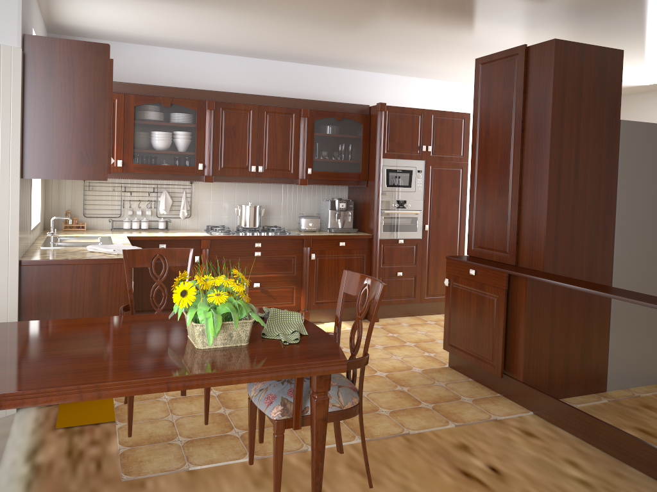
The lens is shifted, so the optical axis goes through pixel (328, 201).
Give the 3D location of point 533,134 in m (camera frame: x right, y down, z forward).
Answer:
(1.27, -0.41, 3.50)

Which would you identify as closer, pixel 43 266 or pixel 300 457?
pixel 300 457

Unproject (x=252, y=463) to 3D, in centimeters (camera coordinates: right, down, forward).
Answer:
(-29, 101, 218)

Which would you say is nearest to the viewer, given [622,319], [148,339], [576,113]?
[148,339]

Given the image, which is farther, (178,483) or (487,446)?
(487,446)

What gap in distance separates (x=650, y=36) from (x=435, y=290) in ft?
9.41

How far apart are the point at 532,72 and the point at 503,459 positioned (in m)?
2.23

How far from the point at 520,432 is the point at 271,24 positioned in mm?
3148

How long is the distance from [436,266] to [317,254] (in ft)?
4.21

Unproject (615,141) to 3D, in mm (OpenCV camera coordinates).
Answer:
(1813, -376, 3581)

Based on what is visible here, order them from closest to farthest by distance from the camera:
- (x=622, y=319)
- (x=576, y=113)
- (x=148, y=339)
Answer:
(x=148, y=339) < (x=576, y=113) < (x=622, y=319)

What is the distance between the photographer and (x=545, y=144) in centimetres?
341

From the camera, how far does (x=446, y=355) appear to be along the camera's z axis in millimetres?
4308

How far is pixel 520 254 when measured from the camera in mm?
3589

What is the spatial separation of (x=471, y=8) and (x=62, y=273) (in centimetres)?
296

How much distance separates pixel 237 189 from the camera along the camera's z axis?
17.7 feet

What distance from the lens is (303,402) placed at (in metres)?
1.92

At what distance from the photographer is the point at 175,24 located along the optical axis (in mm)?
4292

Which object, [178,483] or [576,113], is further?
[576,113]

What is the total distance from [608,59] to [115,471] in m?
3.54

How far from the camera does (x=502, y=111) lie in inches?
147

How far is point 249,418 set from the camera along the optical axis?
7.12ft

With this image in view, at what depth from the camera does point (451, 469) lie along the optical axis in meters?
2.60
